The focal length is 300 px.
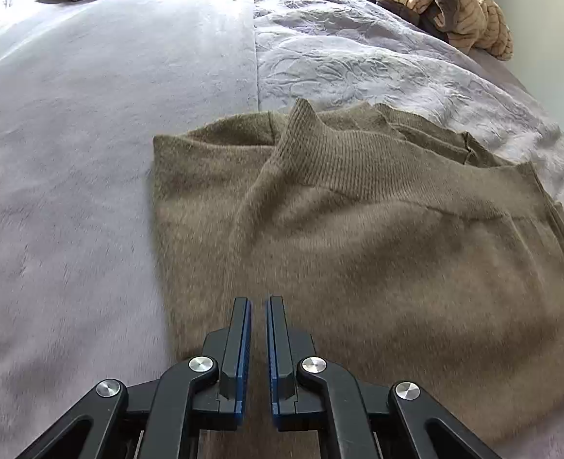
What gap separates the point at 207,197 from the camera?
0.601 ft

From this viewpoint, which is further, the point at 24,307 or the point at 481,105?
the point at 481,105

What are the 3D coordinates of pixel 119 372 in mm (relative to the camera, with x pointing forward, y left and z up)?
(125, 82, -74)

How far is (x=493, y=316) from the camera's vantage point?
170 mm

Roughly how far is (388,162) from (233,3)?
14.37 inches

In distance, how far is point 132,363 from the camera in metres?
0.13

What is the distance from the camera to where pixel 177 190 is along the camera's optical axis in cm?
18.0

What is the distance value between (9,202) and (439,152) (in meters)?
0.38

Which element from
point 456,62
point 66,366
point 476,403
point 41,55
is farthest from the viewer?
point 456,62

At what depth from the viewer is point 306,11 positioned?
0.38m

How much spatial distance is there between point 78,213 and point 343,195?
0.579ft

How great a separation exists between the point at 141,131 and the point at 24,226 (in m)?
0.12

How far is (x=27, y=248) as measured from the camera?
14.0 cm

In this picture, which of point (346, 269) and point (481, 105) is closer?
point (346, 269)

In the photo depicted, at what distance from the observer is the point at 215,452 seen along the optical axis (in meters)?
0.11

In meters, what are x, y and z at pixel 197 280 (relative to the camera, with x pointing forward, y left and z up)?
(0.148, 0.043, -0.026)

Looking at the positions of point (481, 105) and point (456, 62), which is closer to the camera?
point (481, 105)

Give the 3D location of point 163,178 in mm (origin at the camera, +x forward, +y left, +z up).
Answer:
(182, 77, 33)

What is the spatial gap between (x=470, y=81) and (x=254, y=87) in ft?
1.10

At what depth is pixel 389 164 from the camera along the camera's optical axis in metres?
0.23

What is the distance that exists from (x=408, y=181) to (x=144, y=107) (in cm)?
22.5

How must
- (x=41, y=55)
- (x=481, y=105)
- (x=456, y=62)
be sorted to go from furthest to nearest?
(x=456, y=62)
(x=481, y=105)
(x=41, y=55)

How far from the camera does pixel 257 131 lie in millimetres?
225
